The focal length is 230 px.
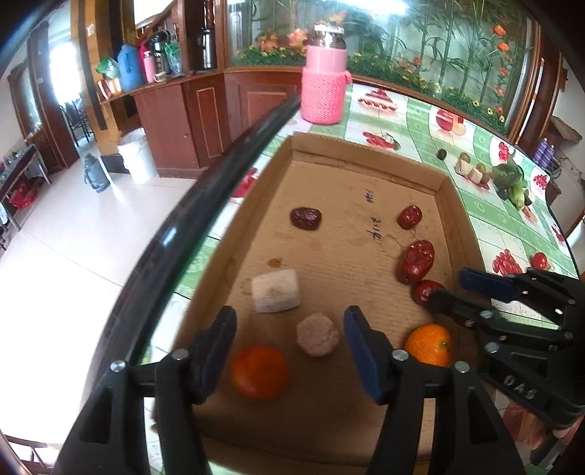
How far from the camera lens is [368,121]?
37.8cm

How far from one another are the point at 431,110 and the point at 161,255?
0.589 metres

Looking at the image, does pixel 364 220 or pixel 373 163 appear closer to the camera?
pixel 364 220

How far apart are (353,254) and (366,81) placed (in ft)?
3.597

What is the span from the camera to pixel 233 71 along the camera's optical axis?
899 mm

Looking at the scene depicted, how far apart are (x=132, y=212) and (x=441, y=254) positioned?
1.620 metres

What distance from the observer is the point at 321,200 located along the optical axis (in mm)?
220

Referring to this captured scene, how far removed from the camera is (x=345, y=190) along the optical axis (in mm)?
231

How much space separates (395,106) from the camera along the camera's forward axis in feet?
1.295

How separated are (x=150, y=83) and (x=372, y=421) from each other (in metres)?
1.611

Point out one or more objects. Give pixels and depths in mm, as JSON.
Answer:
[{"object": "cardboard tray", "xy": [449, 204], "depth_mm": 204}, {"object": "pale round chunk", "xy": [317, 334], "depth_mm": 127}]

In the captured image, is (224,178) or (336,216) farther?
(224,178)

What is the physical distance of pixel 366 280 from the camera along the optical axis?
0.549ft

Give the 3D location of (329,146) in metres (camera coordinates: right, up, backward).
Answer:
(0.047, 0.123, -0.240)

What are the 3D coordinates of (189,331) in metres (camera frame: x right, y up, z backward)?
(-0.058, -0.047, -0.116)

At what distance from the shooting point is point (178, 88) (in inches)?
34.12

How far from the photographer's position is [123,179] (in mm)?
1469

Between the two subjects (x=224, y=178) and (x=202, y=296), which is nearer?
(x=202, y=296)
